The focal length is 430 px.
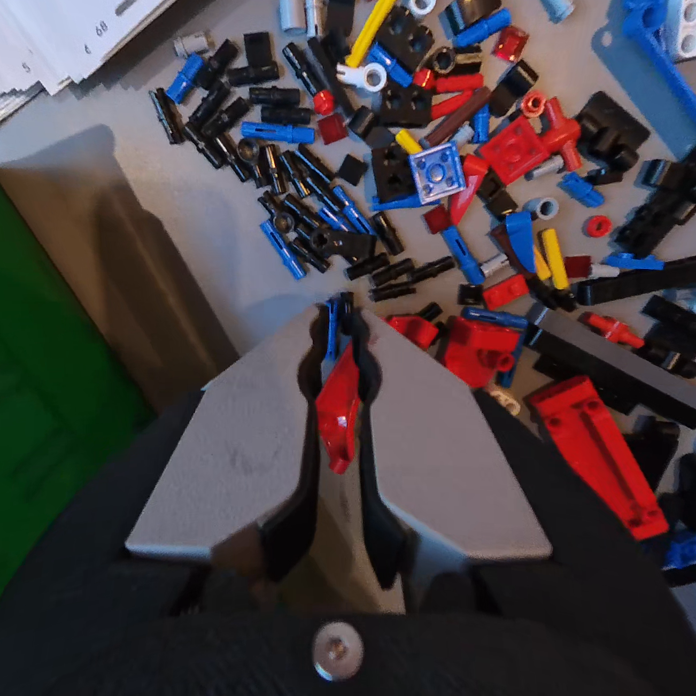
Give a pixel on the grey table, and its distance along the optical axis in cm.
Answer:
[217,260], 16.2 cm

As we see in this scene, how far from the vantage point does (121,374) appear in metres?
0.172

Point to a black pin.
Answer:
(366, 268)

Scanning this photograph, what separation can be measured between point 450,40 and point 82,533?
0.163 meters

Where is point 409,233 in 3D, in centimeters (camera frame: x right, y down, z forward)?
(2.2, -4.2, 16.0)

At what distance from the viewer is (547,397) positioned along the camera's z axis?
0.579 ft

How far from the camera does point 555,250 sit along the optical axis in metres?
0.157

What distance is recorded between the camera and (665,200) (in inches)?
6.04

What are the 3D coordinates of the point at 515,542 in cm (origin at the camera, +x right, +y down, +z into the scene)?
(2.5, 3.0, 6.6)

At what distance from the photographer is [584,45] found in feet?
0.456

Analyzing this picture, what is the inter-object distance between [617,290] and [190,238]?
15.9 centimetres

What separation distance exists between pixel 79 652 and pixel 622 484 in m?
0.207

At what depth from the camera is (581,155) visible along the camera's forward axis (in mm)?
150

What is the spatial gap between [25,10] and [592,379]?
22.7cm

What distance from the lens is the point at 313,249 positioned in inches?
6.15

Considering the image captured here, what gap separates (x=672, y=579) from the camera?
21.5cm
